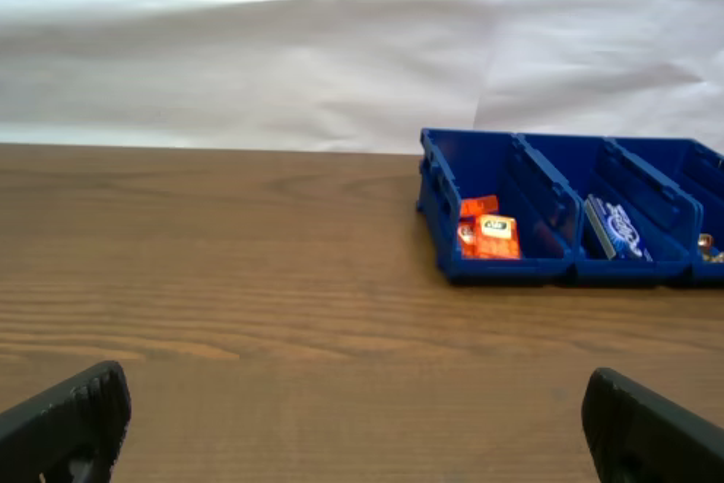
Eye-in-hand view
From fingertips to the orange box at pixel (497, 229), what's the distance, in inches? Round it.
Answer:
approximately 14 in
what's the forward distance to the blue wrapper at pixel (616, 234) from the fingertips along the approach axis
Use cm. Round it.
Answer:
approximately 30 cm
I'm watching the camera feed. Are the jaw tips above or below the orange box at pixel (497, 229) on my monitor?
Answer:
below
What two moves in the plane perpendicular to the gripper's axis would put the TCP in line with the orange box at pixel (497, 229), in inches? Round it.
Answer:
right 4 in, down 5 in
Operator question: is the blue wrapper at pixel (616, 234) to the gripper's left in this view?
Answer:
no
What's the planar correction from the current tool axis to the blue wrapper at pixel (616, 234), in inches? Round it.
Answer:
right 8 in, down 5 in
